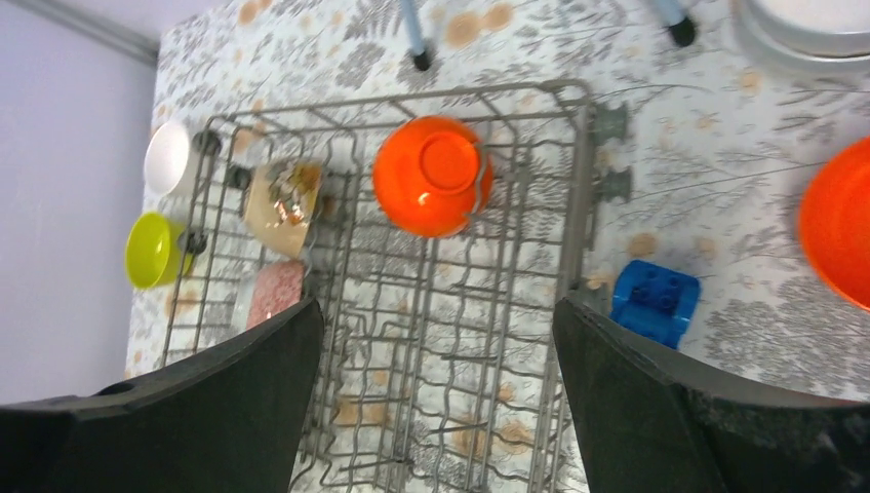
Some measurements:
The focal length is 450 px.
The glossy orange-red round bowl at x=835, y=205, left of the hand or right of it? Use a full sentence. Aligning the TCP with the glossy orange-red round bowl at x=835, y=205 requires a shift to the right.
What is the distance between the camera and the orange bowl at x=427, y=161? Tell me briefly. The orange bowl at x=427, y=161 sits 0.36 metres from the camera.
am I lined up on the orange bowl at x=427, y=161 to within 0.04 metres nope
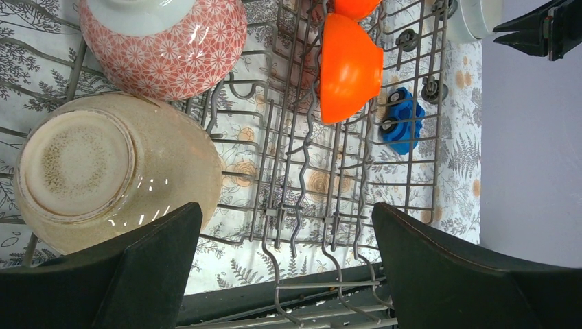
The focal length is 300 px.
The beige bowl at x=120, y=160, left of the hand or right of it? Use a full sentence. Aligning the TCP with the beige bowl at x=120, y=160 requires a shift to the left.
What is the distance between the camera and the beige bowl at x=120, y=160? Tell me briefly. The beige bowl at x=120, y=160 sits 0.15 metres from the camera.
am I lined up on the orange bowl at x=352, y=57 to within 0.031 metres nope
